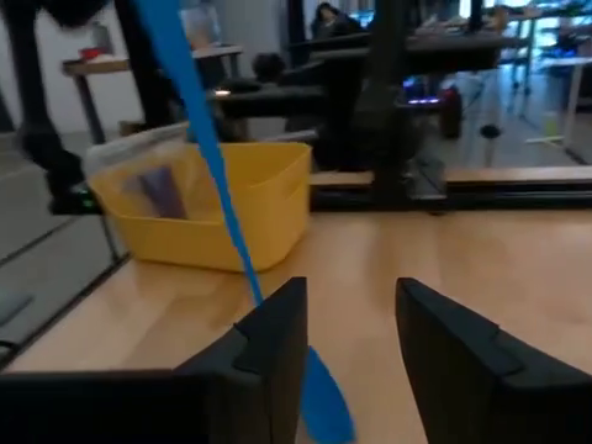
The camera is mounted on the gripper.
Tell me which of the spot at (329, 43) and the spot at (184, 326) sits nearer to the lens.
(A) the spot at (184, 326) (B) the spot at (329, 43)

A

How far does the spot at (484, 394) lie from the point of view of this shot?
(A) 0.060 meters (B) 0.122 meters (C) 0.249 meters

A

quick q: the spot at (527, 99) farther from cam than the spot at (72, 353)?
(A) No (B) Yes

B

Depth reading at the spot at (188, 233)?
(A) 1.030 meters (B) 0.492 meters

B

